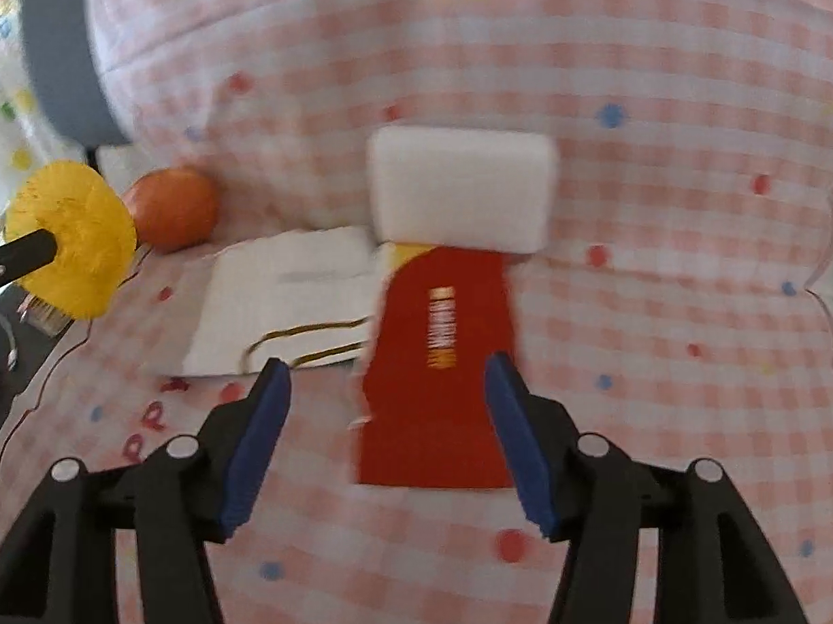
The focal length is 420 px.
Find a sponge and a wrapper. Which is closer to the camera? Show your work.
Sponge: at (461, 189), depth ≈ 23.0 cm
Wrapper: at (442, 370), depth ≈ 19.0 cm
Compare the depths: 19.0 < 23.0
Closer to the camera: wrapper
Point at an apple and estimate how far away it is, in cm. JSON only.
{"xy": [176, 209], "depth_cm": 29.9}
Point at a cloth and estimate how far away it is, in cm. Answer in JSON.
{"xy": [659, 281], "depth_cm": 22.7}
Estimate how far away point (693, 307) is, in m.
0.207
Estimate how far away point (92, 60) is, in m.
0.264
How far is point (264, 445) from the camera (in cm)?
8.9
